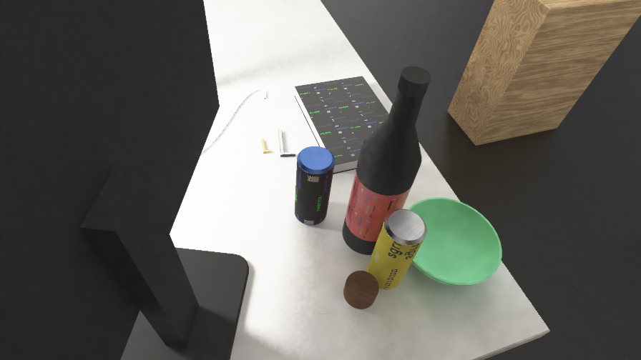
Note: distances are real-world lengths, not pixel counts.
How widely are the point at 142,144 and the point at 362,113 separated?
492 millimetres

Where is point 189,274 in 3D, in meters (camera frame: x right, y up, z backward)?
(-0.184, -0.133, -0.541)

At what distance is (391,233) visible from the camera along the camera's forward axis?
0.47m

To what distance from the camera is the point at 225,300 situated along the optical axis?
0.52 m

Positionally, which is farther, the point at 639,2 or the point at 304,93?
the point at 639,2

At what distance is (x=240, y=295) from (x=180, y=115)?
0.828 ft

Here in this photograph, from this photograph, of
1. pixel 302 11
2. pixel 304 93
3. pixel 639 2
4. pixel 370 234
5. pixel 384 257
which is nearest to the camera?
pixel 384 257

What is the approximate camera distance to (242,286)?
536mm

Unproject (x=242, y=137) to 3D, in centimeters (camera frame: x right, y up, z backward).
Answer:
(-14.9, 8.1, -73.6)

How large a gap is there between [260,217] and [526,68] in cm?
143.3

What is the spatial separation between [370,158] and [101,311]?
30.8 centimetres

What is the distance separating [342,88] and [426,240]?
1.225ft

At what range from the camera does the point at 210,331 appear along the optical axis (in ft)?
1.62

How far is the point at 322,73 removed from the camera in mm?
889

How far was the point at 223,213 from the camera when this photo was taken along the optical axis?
622 millimetres

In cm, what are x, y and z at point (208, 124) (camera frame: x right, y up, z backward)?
(-16.0, 7.9, -55.3)

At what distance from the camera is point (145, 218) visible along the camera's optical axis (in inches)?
12.57

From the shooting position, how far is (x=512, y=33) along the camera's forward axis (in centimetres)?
154.8

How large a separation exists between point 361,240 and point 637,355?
133.8 cm

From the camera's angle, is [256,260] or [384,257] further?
[256,260]

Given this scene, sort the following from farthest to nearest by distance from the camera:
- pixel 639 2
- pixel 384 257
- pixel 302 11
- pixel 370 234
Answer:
pixel 639 2
pixel 302 11
pixel 370 234
pixel 384 257

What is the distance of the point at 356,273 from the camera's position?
0.55 meters
